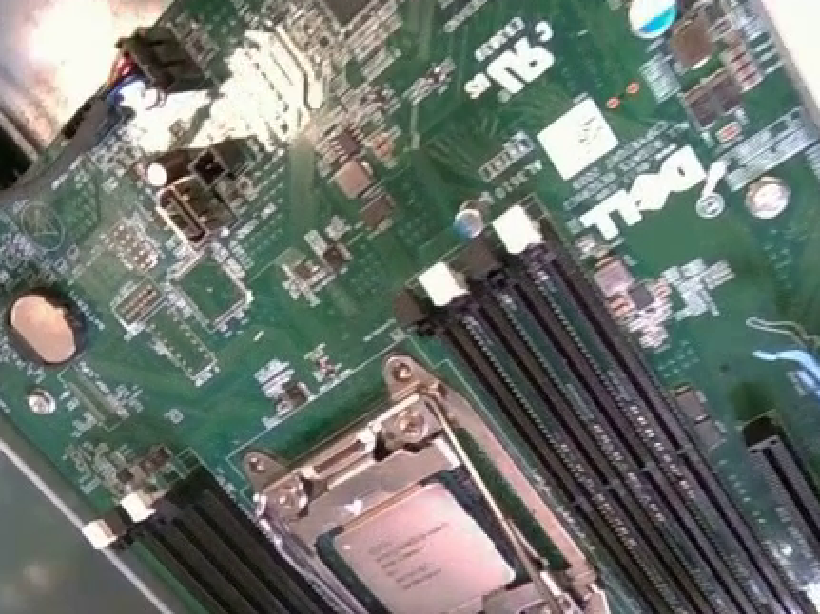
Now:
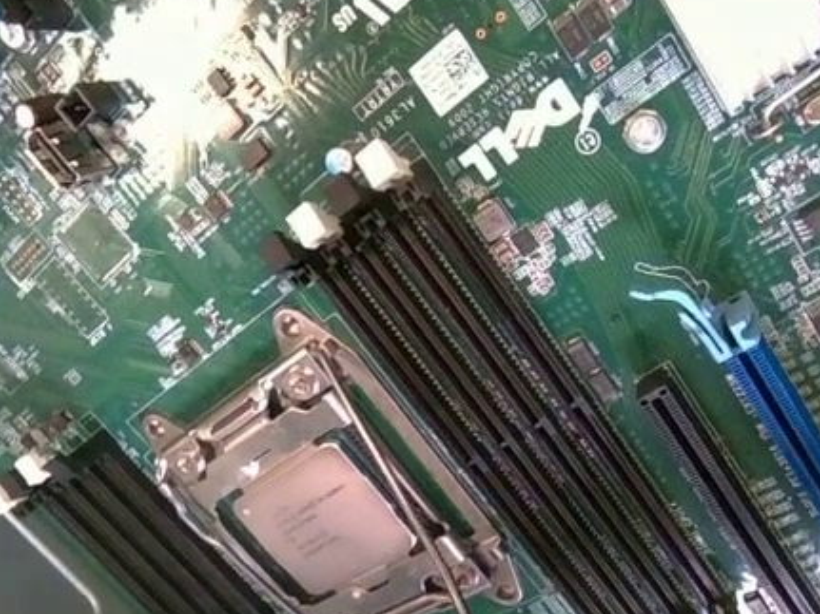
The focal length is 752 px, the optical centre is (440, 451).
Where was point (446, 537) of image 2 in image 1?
[543, 572]
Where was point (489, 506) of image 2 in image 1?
[587, 543]
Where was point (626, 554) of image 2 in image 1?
[719, 587]
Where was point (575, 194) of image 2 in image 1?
[694, 254]
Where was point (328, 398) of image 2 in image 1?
[437, 441]
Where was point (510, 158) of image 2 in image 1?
[633, 219]
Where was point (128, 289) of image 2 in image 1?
[238, 334]
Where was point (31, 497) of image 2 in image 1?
[131, 532]
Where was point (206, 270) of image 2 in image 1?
[319, 318]
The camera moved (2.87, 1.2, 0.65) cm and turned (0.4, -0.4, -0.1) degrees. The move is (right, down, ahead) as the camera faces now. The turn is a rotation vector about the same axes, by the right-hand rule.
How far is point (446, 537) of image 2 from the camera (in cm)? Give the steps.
Same point in image 1: (543, 572)
Lens distortion: small
Without the rotation = (543, 572) rotated by (-0.4, 0.4, 0.1) degrees = (548, 578)
Disparity in x = 548 - 446 = 102 px
Pixels from centre = 548 - 440 = 108 px
Depth = (focal length * move right - pixels from centre * move ahead) / disparity = (752 * 2.87 - 108 * 0.65) / 102 = (2158.24 - 70.2) / 102 = 2088.04 / 102 = 20.5 cm
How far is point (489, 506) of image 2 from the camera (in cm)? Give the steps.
Same point in image 1: (587, 543)
Lens distortion: small
Without the rotation = (587, 543) rotated by (-0.4, 0.4, 0.1) degrees = (592, 549)
Disparity in x = 592 - 489 = 103 px
Pixels from centre = 592 - 440 = 152 px
Depth = (focal length * move right - pixels from centre * move ahead) / disparity = (752 * 2.87 - 152 * 0.65) / 103 = (2158.24 - 98.8) / 103 = 2059.44 / 103 = 20.0 cm
